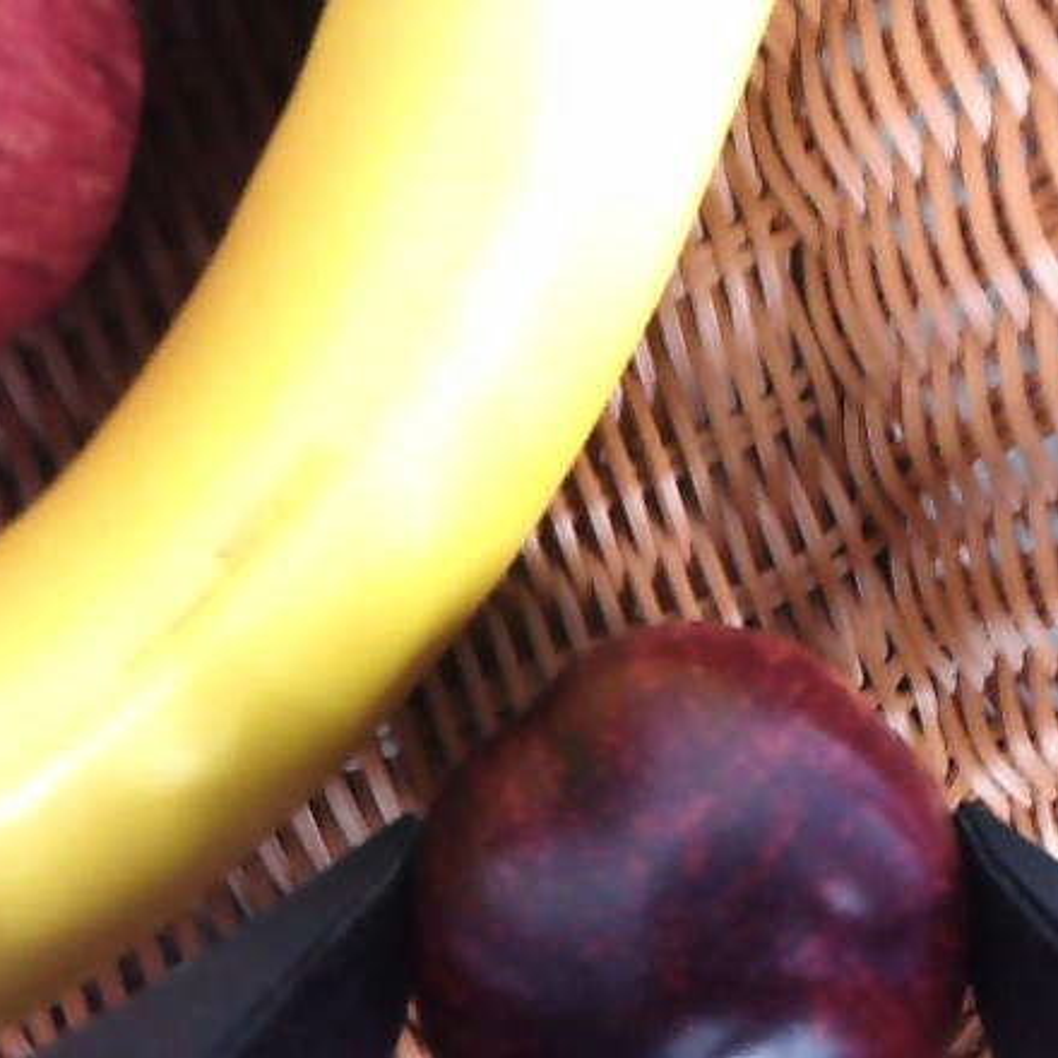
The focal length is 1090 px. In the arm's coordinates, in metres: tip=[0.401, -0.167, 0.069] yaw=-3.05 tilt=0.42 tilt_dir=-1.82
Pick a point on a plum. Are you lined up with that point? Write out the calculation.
Plum: at (686, 890)
Where the gripper would land: (700, 840)
Error right in the picture ≈ -0.005 m
Error up in the picture ≈ 0.001 m
Picture right, in the arm's axes = (cos(yaw), sin(yaw)) = (cos(-3.05), sin(-3.05)) = (-0.996, -0.091)
Picture up, in the arm's axes = (-sin(yaw), cos(yaw)) = (0.091, -0.996)
Move = error right × picture right + error up × picture up = -0.005 × (-0.996, -0.091) + 0.001 × (0.091, -0.996) = (0.005, -0.001) m
Target = tip + move = (0.401, -0.167) + (0.005, -0.001) = (0.406, -0.168) m
Length of the move = √(0.005² + (-0.001)²) = 0.005 m
Lined up (within 0.02 m)? 0.005 < 0.02, so yes
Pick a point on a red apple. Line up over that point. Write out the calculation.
Red apple: at (1, 169)
Where the gripper would land: (700, 840)
Error right in the picture ≈ -0.065 m
Error up in the picture ≈ 0.065 m
Picture right, in the arm's axes = (cos(yaw), sin(yaw)) = (cos(-3.05), sin(-3.05)) = (-0.996, -0.091)
Picture up, in the arm's axes = (-sin(yaw), cos(yaw)) = (0.091, -0.996)
Move = error right × picture right + error up × picture up = -0.065 × (-0.996, -0.091) + 0.065 × (0.091, -0.996) = (0.071, -0.059) m
Target = tip + move = (0.401, -0.167) + (0.071, -0.059) = (0.472, -0.226) m
Length of the move = √(0.071² + (-0.059)²) = 0.092 m
Lined up before the move (within 0.02 m)? 0.092 ≥ 0.02, so no
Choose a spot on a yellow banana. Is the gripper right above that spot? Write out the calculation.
Yellow banana: at (337, 482)
Where the gripper would land: (700, 840)
Error right in the picture ≈ -0.037 m
Error up in the picture ≈ 0.039 m
Picture right, in the arm's axes = (cos(yaw), sin(yaw)) = (cos(-3.05), sin(-3.05)) = (-0.996, -0.091)
Picture up, in the arm's axes = (-sin(yaw), cos(yaw)) = (0.091, -0.996)
Move = error right × picture right + error up × picture up = -0.037 × (-0.996, -0.091) + 0.039 × (0.091, -0.996) = (0.040, -0.035) m
Target = tip + move = (0.401, -0.167) + (0.040, -0.035) = (0.441, -0.202) m
Length of the move = √(0.040² + (-0.035)²) = 0.053 m
Lined up (within 0.02 m)? 0.053 ≥ 0.02, so no
